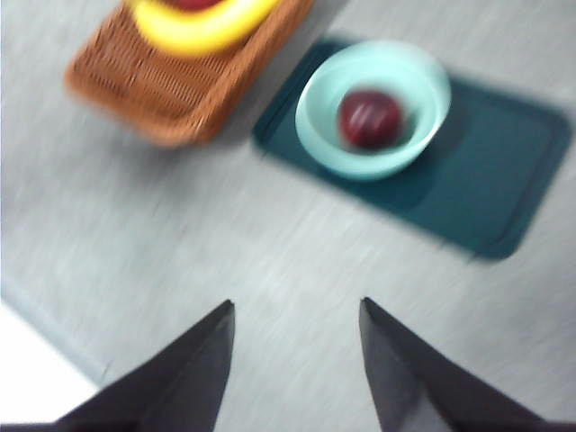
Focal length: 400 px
Measure the tray at pixel <504, 180> to the plum at pixel <369, 119>, straight line. -> 12.6 cm.
Please report the distance between the lens and the plum at pixel <369, 119>. -> 33.8 cm.
Could you estimate how far the spot at pixel <370, 67> is from the camera? -> 37.3 cm.
Need depth of the tray at pixel <504, 180> from the camera. -> 34.5 cm.
Tell me the distance from the viewpoint to the spot at pixel <239, 184>. -> 40.6 cm.
How much more remote from the camera is the spot at pixel <147, 320> than the spot at pixel <370, 409>? -> 6.6 cm.
Depth reading at the spot at pixel <500, 126>? -> 36.4 cm.
Tell me how far into the scene the spot at pixel <202, 105> sits, measured from the camera. -> 37.5 cm.
